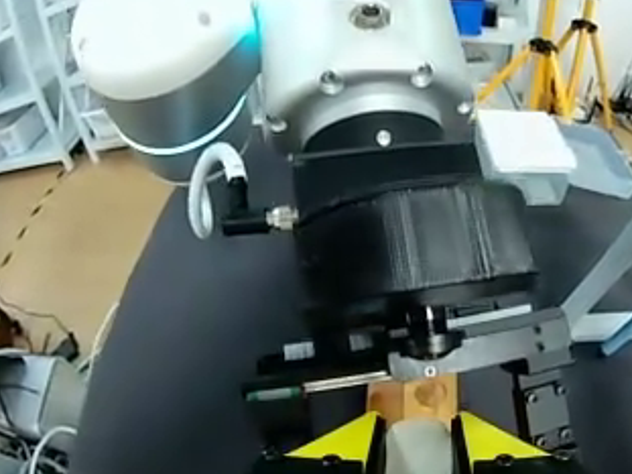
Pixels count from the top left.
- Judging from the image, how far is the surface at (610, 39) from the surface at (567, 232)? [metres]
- 2.2 m
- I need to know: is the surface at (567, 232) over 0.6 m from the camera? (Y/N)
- N
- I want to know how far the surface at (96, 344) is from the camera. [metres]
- 1.4 m
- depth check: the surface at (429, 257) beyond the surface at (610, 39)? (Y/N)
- N
